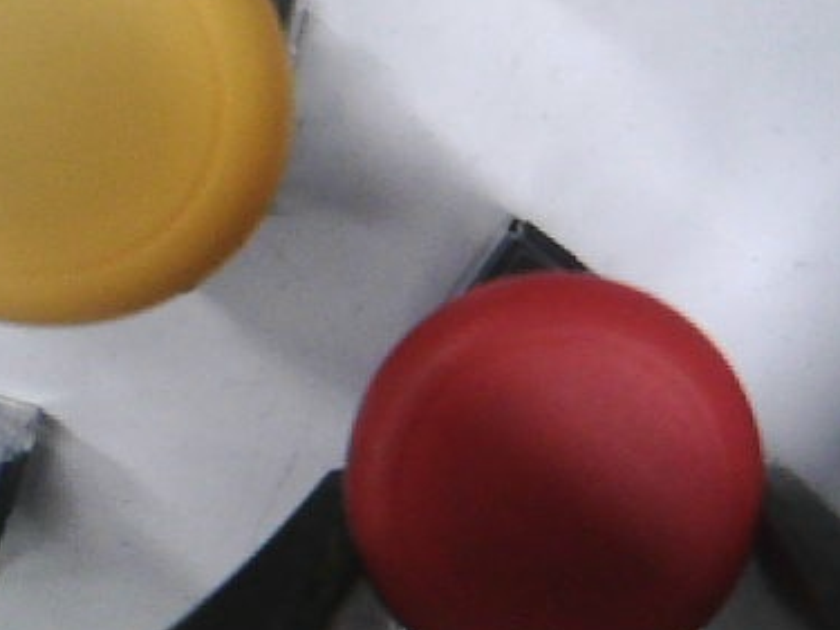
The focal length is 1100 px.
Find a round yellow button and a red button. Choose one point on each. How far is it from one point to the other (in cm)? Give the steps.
Round yellow button: at (61, 81), depth ~ 8.6 cm
Red button: at (558, 471), depth ~ 9.9 cm
Gap in the image plane ~ 5.1 cm
Depth gap = 9.9 - 8.6 = 1.3 cm
Total distance = sqrt(gap in the image plane**2 + depth gap**2) = sqrt(5.1**2 + 1.3**2) = 5.3 cm
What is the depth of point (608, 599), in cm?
10.0
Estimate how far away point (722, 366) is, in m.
0.104
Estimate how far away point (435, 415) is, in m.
0.098
